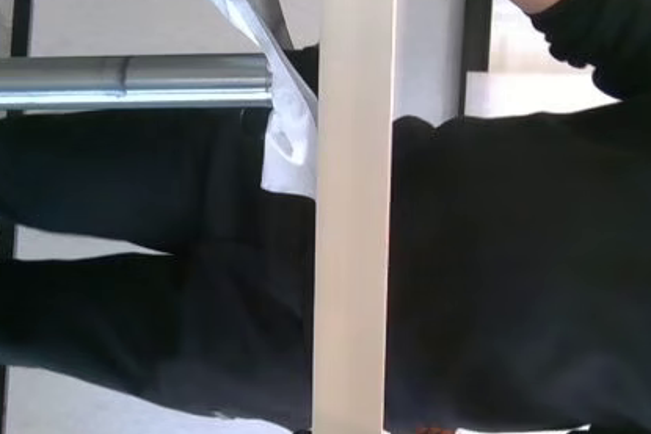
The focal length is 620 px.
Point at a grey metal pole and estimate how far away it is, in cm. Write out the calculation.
Location: (135, 80)
Opposite edges: (41, 59), (42, 109)
Apparent size = √((42 − 41)² + (109 − 59)²) = 50 px
True size ≈ 2.7 cm
Distance = focal length × true size ÷ apparent size = 620 × 2.7 ÷ 50 = 33.5 cm
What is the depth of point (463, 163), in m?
0.631
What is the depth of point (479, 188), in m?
0.612
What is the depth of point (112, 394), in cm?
135.1
